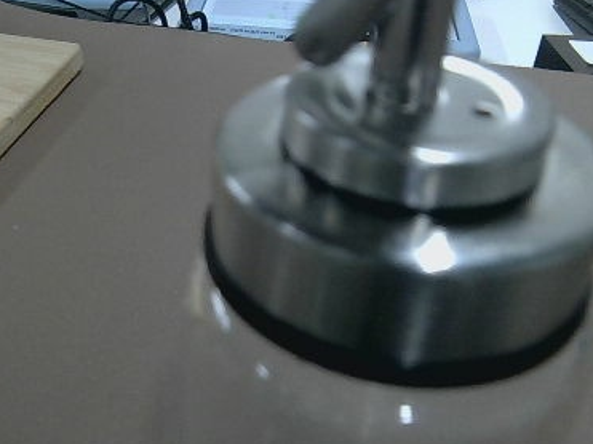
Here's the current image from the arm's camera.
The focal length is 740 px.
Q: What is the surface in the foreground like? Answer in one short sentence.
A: It is a flat, plain brown surface, like a tabletop.
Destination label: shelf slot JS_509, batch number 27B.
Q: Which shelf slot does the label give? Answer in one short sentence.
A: The label gives shelf slot JS_509.
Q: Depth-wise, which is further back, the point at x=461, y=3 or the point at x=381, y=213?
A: point at x=461, y=3
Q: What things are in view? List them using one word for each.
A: container, table, board, cables
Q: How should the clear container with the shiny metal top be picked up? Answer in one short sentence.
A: Grip it gently around the sides and keep it upright in case there is liquid inside.
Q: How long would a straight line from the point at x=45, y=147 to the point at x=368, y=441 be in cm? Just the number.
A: 28
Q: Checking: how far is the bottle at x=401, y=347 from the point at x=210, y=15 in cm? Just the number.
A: 72
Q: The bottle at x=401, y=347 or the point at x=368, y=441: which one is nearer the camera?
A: bottle at x=401, y=347
